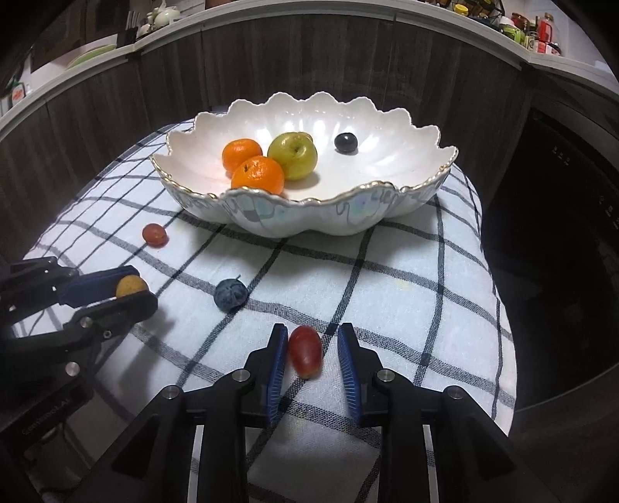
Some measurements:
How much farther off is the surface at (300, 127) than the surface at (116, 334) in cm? 20.6
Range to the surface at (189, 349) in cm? 12.4
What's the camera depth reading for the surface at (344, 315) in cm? 14.2
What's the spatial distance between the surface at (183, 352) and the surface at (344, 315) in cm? 10.2
